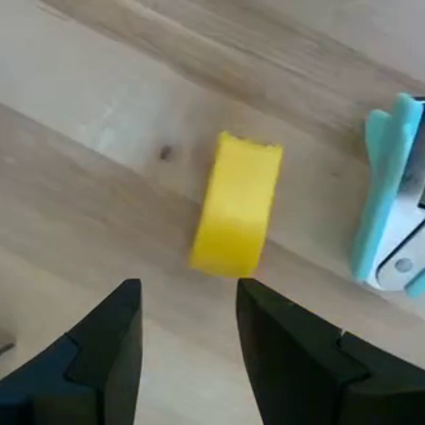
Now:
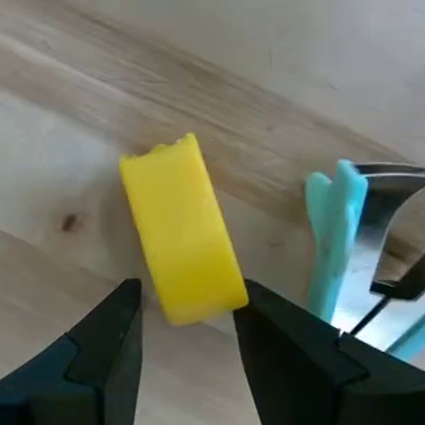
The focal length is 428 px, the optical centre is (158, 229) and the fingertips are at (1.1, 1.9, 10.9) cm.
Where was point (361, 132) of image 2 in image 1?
[417, 79]
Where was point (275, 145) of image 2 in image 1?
[341, 88]
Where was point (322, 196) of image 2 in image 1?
[379, 130]
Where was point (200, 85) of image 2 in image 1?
[281, 37]
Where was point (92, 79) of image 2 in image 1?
[193, 32]
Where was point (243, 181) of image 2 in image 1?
[312, 118]
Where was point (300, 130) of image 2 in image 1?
[364, 75]
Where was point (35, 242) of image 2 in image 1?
[136, 167]
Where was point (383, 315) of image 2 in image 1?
out of view
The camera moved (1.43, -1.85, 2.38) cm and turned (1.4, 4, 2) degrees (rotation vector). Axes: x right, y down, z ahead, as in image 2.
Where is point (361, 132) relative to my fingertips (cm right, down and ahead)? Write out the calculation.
In image 1: (417, 79)
Lens distortion: small
With the camera's turn undone = (417, 79) rotated by (-1.4, -4, -2) degrees = (371, 88)
Shift in y = 88 - 132 = -44 px
Pixels from centre = 88 - 229 = -141 px
Depth = (focal length * move down - pixels from centre * move ahead) / shift = (428 * (-1.85) - (-141) * 2.38) / (-44) = (-791.8 - (-335.58)) / (-44) = -456.22 / (-44) = 10.4 cm
Right of the camera = (x - centre x) * depth / focal length = (361 - 158) * 10.4 / 428 = 4.9 cm
Down from the camera = (y - centre y) * depth / focal length = (132 - 229) * 10.4 / 428 = -2.4 cm
Offset = (right, down, depth) - fingertips = (4.9, -2.4, 10.4) - (1.1, 1.9, 10.9) = (3.8, -4.3, -0.5) cm
If I closed now, would that point be between the fingertips? no
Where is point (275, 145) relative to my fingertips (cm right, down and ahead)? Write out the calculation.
In image 1: (341, 88)
Lens distortion: small
With the camera's turn undone = (341, 88) rotated by (-1.4, -4, -2) degrees = (301, 97)
Shift in y = 97 - 145 = -48 px
Pixels from centre = 97 - 229 = -132 px
Depth = (focal length * move down - pixels from centre * move ahead) / shift = (428 * (-1.85) - (-132) * 2.38) / (-48) = (-791.8 - (-314.16)) / (-48) = -477.64 / (-48) = 10.0 cm
Right of the camera = (x - centre x) * depth / focal length = (275 - 158) * 10.0 / 428 = 2.7 cm
Down from the camera = (y - centre y) * depth / focal length = (145 - 229) * 10.0 / 428 = -2.0 cm
Offset = (right, down, depth) - fingertips = (2.7, -2.0, 10.0) - (1.1, 1.9, 10.9) = (1.6, -3.9, -0.9) cm
If I closed now, would that point be between the fingertips? no
